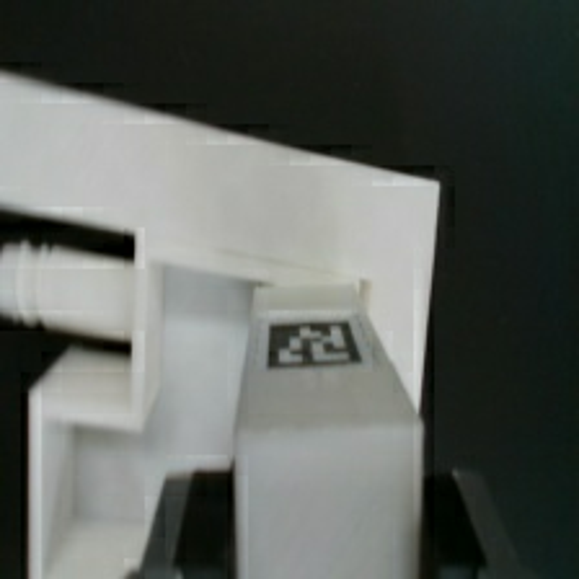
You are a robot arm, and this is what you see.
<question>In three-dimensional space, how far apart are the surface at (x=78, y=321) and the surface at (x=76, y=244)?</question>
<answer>21 mm</answer>
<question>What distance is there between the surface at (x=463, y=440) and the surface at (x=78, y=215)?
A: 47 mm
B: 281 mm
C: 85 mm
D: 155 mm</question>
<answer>D</answer>
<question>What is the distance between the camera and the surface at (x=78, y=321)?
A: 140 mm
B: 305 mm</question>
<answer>A</answer>
